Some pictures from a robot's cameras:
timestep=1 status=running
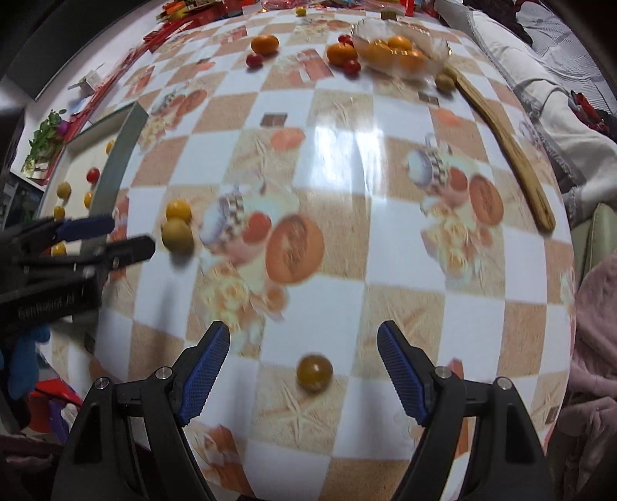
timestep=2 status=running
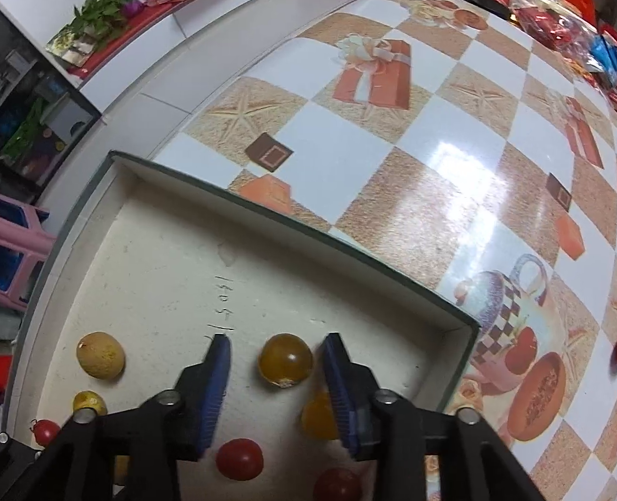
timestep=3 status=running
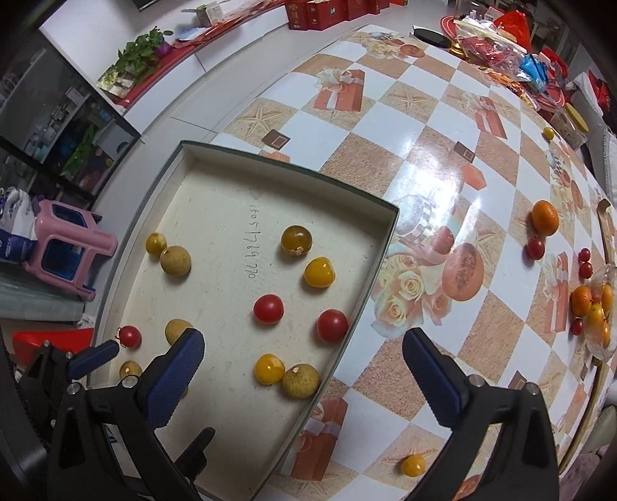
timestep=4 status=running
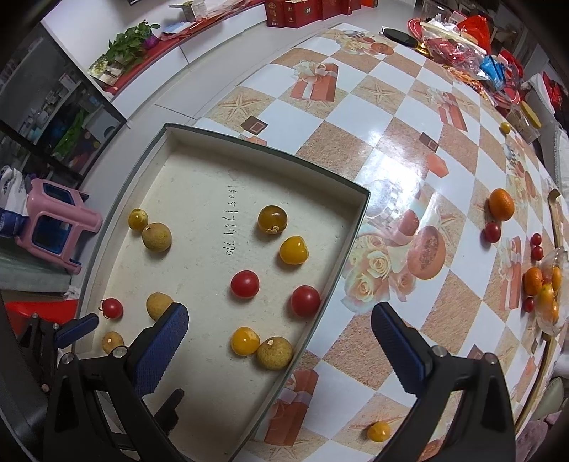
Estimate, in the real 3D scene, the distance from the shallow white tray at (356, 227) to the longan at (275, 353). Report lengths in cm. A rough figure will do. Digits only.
11

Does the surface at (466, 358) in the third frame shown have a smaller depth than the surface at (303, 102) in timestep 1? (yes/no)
Yes

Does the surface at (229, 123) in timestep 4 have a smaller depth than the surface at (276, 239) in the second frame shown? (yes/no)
No

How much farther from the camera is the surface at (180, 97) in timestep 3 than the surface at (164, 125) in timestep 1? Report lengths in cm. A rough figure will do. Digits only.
80

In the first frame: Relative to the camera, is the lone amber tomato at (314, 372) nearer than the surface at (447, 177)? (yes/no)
Yes

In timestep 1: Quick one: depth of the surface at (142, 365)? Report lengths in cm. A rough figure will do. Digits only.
16

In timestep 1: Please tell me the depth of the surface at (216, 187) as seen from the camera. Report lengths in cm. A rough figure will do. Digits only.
19

